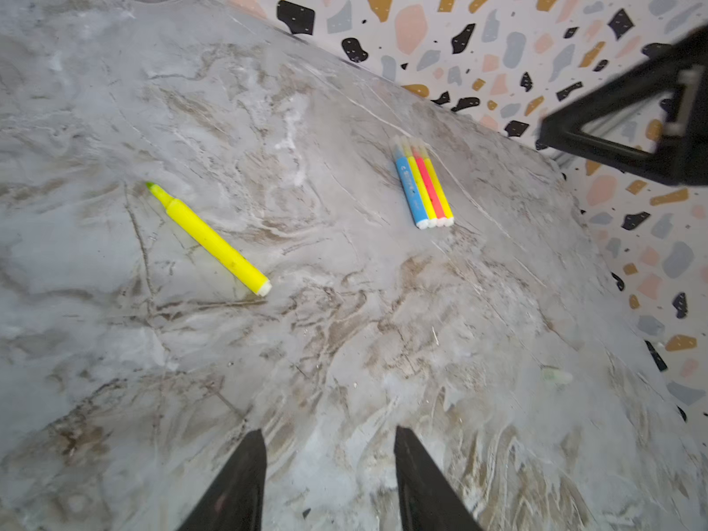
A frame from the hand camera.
Input: With equal real widths, which would appear narrower in the image: the yellow pen at pixel x=180, y=213 or the blue pen at pixel x=416, y=205?
Output: the blue pen
Input: After turning the printed photo 180 degrees, which side of the blue pen at pixel x=416, y=205 is the yellow pen at pixel x=180, y=213 on, left or right?
Output: right
Input: Which is nearer the left edge of the frame, the yellow pen at pixel x=180, y=213 or the blue pen at pixel x=416, y=205?
Output: the yellow pen
